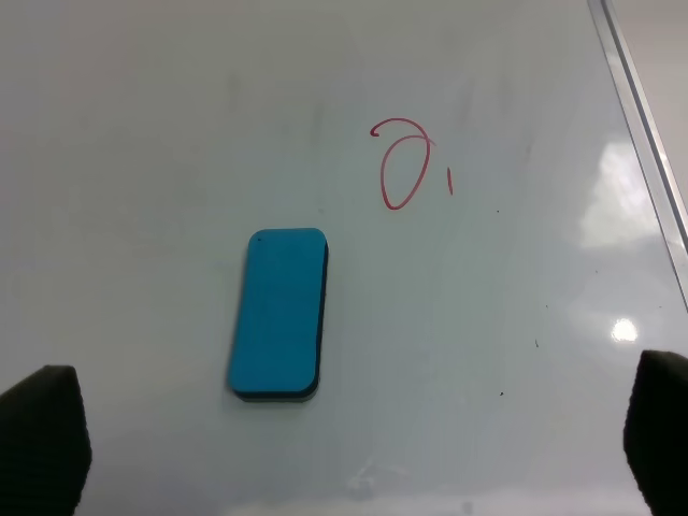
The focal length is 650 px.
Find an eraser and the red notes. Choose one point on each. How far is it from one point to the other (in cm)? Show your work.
Eraser: at (278, 312), depth ≈ 39.4 cm
Red notes: at (404, 161), depth ≈ 46.2 cm
Difference in the image plane ≈ 13.2 cm
Depth difference = 46.2 - 39.4 = 6.8 cm
Total distance = √(difference in the image plane² + depth difference²) = √(13.2² + 6.8²) = 14.8 cm
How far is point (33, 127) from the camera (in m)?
0.54
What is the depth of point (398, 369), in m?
0.37
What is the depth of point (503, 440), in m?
0.34
